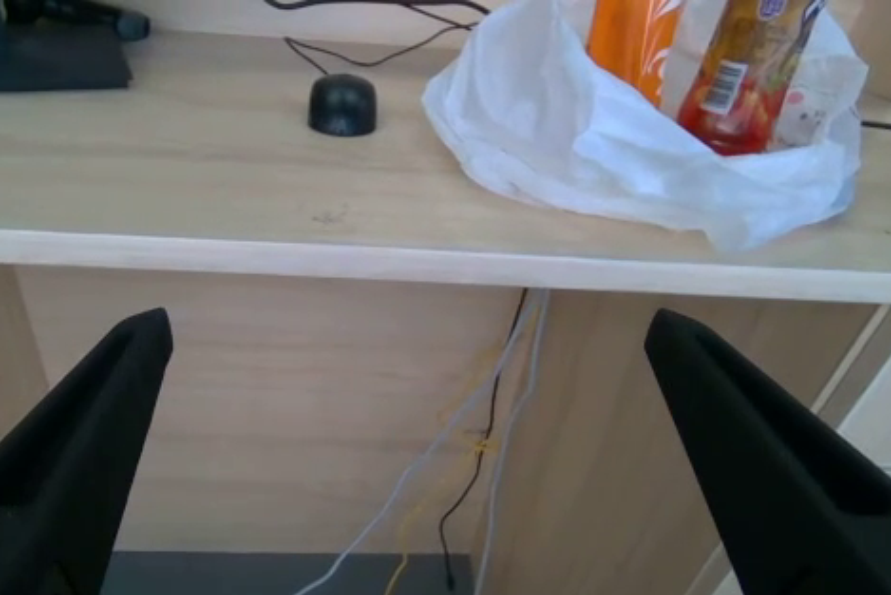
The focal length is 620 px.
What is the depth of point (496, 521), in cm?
107.0
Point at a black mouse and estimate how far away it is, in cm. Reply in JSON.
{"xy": [341, 94], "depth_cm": 44.5}
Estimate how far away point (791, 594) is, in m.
0.087
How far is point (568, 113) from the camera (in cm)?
31.8
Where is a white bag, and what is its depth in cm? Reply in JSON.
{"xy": [555, 135], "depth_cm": 33.1}
